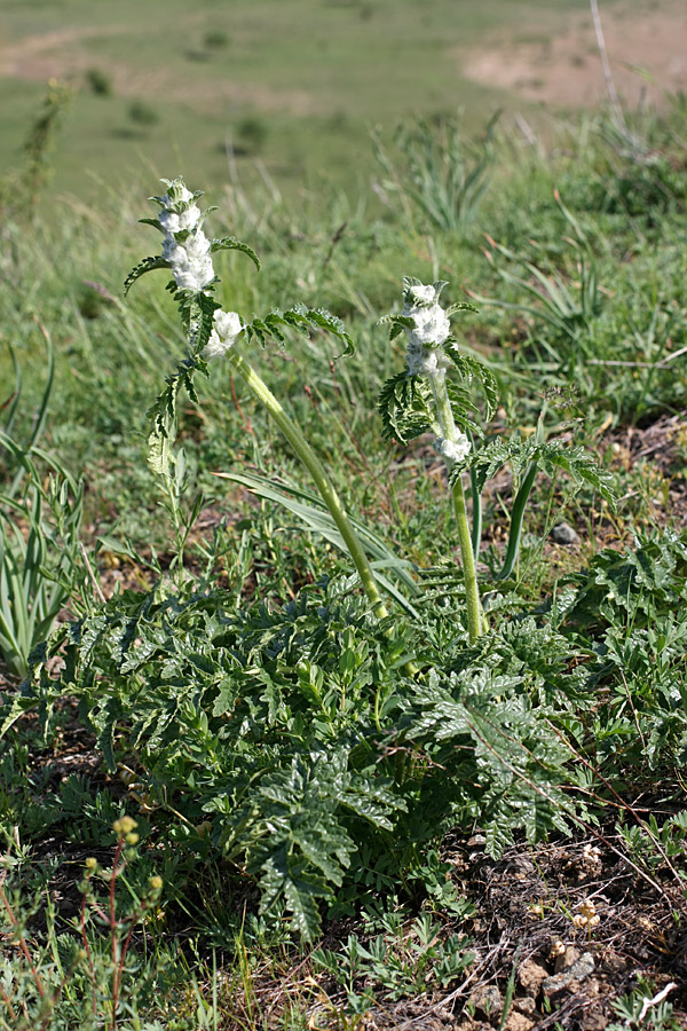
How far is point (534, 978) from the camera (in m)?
1.595
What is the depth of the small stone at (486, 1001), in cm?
158.7
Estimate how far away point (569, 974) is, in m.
1.588
